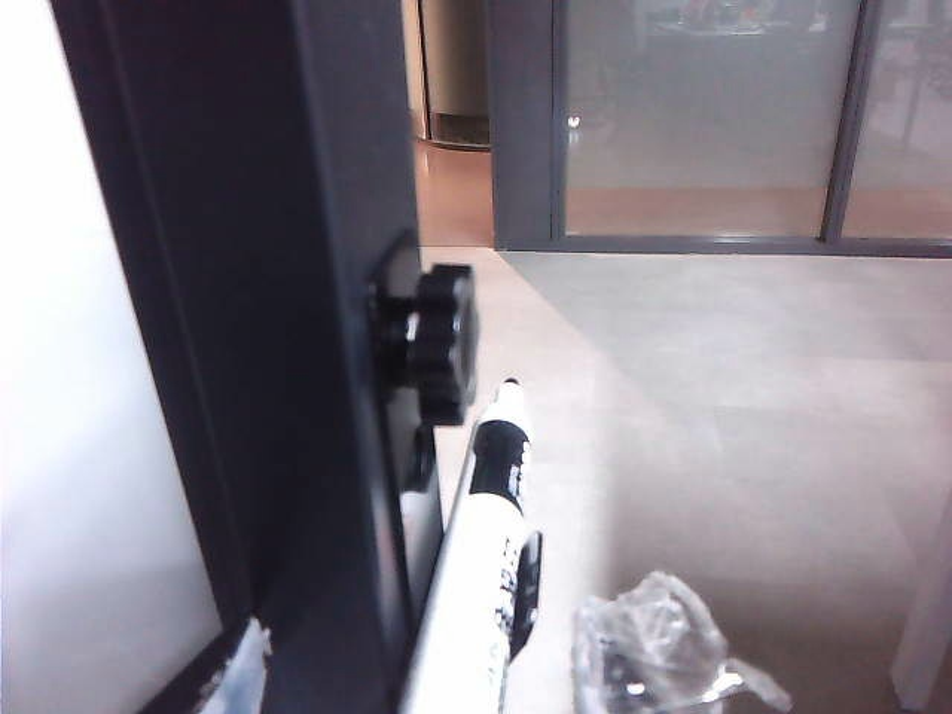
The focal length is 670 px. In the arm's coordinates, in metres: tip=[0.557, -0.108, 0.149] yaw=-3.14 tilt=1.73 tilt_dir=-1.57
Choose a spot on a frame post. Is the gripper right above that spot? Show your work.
Frame post: at (268, 299)
Where the gripper would land: (421, 618)
Offset right in the image ~ -0.014 m
Offset up in the image ~ -0.001 m
Image right, in the arm's axes = (cos(yaw), sin(yaw)) = (cos(-3.14), sin(-3.14)) = (-1.000, -0.002)
Image up, in the arm's axes = (-sin(yaw), cos(yaw)) = (0.002, -1.000)
Move = offset right * image right + offset up * image up = -0.014 * (-1.000, -0.002) + (-0.001) * (0.002, -1.000) = (0.014, 0.001) m
Goal = tip + move = (0.557, -0.108) + (0.014, 0.001) = (0.571, -0.107) m
Length of the move = sqrt(0.014**2 + 0.001**2) = 0.014 m
Lined up (within 0.02 m)? 0.014 < 0.02, so yes
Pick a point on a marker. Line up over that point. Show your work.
Marker: at (485, 565)
Where the gripper would land: (421, 618)
Offset right in the image ~ 0.008 m
Offset up in the image ~ 0.017 m
Image right, in the arm's axes = (cos(yaw), sin(yaw)) = (cos(-3.14), sin(-3.14)) = (-1.000, -0.002)
Image up, in the arm's axes = (-sin(yaw), cos(yaw)) = (0.002, -1.000)
Move = offset right * image right + offset up * image up = 0.008 * (-1.000, -0.002) + 0.017 * (0.002, -1.000) = (-0.008, -0.017) m
Goal = tip + move = (0.557, -0.108) + (-0.008, -0.017) = (0.549, -0.125) m
Length of the move = sqrt((-0.008)**2 + (-0.017)**2) = 0.019 m
Lined up before moving (within 0.02 m)? 0.019 < 0.02, so yes
